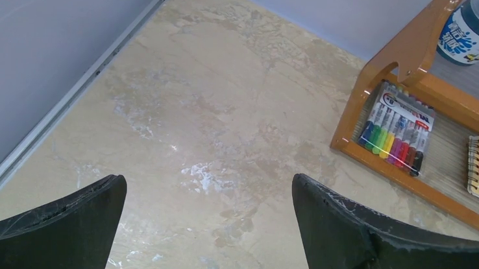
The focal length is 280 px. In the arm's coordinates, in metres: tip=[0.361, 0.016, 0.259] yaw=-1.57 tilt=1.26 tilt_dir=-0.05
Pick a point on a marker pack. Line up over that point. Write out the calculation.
Marker pack: at (398, 124)
Where the gripper would land: (188, 227)
Gap right in the image ≈ 0.321 m
Gap up in the image ≈ 0.153 m
Image right, in the arm's axes = (cos(yaw), sin(yaw)) = (cos(-1.57), sin(-1.57)) = (0.001, -1.000)
Image up, in the arm's axes = (-sin(yaw), cos(yaw)) = (1.000, 0.001)
Move = gap right × image right + gap up × image up = 0.321 × (0.001, -1.000) + 0.153 × (1.000, 0.001) = (0.153, -0.321) m
New position = tip + move = (0.361, 0.016) + (0.153, -0.321) = (0.514, -0.305) m
Length of the move = √(0.153² + (-0.321)²) = 0.356 m
Lined up to begin with (within 0.02 m)? 0.356 ≥ 0.02, so no
